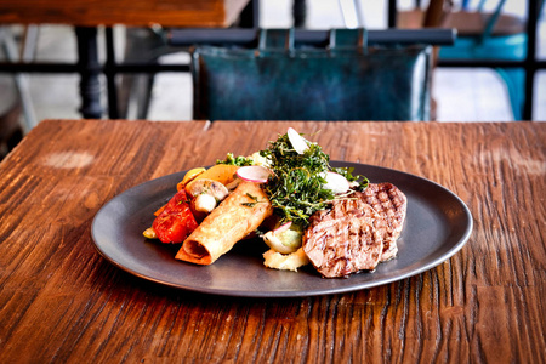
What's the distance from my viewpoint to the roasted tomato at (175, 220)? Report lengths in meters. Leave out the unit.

0.768

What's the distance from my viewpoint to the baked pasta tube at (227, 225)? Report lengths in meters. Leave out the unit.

0.744

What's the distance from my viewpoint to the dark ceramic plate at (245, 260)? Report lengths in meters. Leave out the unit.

0.746

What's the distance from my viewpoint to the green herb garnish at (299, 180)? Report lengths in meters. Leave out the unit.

0.762

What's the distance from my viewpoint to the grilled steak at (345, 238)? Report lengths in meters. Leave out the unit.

0.727

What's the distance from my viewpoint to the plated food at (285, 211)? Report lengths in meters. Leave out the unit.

0.748

